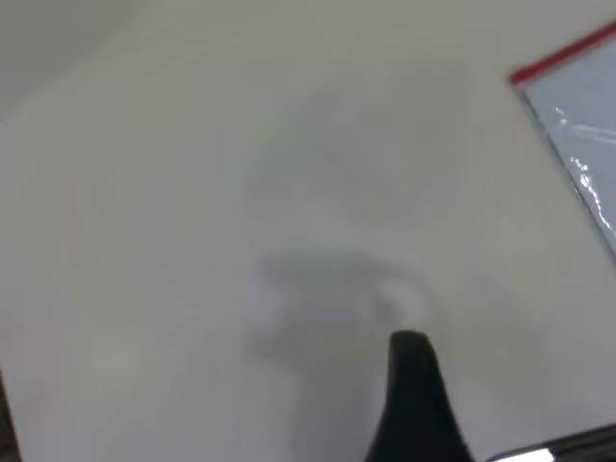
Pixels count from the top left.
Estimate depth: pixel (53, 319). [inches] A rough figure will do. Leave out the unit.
22

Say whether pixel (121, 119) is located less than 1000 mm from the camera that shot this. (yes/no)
yes

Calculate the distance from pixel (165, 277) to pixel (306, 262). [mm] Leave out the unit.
135

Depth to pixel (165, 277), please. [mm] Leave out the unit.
563

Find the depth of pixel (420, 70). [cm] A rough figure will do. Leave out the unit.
56

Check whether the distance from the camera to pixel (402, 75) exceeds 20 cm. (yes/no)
yes

